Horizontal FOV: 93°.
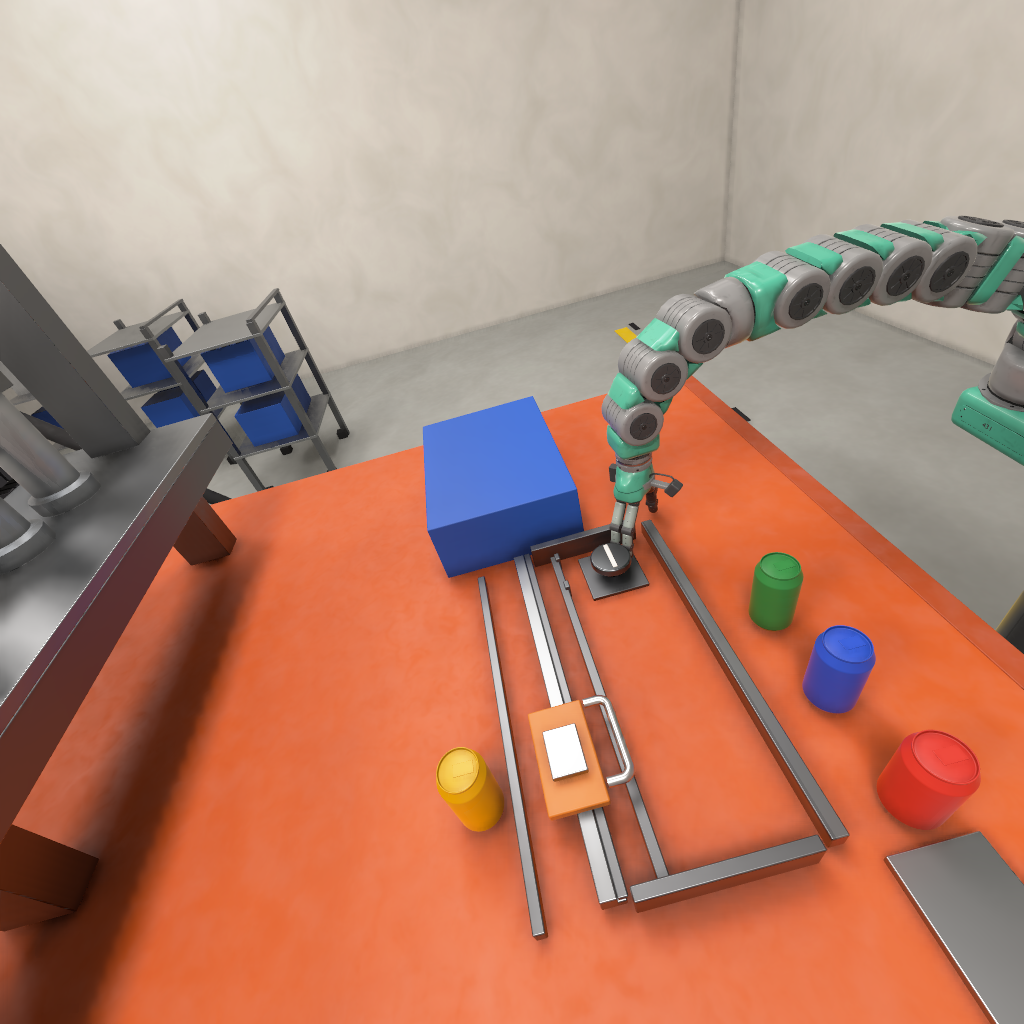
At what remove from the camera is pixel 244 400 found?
249.9cm

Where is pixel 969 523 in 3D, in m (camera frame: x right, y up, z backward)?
(1.620, -0.041, -1.703)

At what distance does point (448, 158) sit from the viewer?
11.794ft

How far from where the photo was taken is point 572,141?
3.657 metres

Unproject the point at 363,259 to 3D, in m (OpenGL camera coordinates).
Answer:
(-1.205, 2.048, -3.901)

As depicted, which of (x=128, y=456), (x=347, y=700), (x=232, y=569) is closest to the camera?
(x=347, y=700)

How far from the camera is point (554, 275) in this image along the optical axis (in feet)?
13.835

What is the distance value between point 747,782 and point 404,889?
427mm

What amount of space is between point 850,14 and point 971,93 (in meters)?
0.953

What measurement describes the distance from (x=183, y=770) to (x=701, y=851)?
755 mm

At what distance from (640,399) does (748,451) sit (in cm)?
47.1

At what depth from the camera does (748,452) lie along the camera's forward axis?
3.407 feet

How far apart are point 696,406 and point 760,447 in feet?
0.758

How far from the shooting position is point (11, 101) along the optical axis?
3051mm

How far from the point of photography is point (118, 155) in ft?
10.778

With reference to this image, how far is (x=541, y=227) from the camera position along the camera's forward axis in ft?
13.038

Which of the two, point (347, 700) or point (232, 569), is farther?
point (232, 569)

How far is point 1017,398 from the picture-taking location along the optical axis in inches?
33.01

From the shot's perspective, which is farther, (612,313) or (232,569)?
(612,313)

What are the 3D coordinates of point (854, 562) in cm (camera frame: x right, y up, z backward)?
(55.1, -8.1, -77.4)

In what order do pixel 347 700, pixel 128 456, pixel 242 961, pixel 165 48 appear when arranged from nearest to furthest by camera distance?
pixel 242 961
pixel 347 700
pixel 128 456
pixel 165 48

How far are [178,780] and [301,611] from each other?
323 millimetres

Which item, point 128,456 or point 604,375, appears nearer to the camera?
point 128,456
